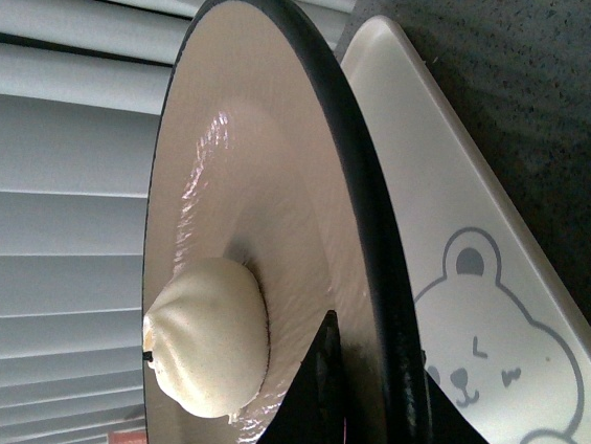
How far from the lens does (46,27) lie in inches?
11.39

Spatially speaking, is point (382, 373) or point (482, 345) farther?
point (482, 345)

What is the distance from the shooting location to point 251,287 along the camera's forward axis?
0.158 metres

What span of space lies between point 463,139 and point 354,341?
0.464 ft

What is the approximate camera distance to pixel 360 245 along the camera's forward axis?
0.213 feet

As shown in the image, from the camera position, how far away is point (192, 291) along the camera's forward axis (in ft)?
0.501

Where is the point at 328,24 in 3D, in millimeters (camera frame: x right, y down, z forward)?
(24, -143, 302)

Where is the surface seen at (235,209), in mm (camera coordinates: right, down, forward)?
(-25, -5, 178)

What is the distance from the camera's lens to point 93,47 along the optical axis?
305 mm

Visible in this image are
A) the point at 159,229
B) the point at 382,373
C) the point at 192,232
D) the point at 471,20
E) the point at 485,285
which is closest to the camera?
the point at 382,373

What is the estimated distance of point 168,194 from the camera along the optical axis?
23.7cm

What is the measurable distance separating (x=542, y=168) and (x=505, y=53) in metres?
0.053

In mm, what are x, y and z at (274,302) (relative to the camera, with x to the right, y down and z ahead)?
(-7, 28, 148)

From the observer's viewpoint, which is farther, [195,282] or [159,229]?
[159,229]

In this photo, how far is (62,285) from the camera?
1.897 ft

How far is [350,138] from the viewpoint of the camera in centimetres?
6.7

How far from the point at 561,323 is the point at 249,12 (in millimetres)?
136

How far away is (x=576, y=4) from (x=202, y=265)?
16.5 centimetres

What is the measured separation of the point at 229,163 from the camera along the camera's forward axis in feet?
0.577

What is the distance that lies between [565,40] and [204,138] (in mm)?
148

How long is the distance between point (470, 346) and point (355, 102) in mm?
144

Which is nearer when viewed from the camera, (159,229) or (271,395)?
(271,395)

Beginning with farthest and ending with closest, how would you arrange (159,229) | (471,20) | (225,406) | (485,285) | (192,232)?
(159,229)
(192,232)
(471,20)
(485,285)
(225,406)
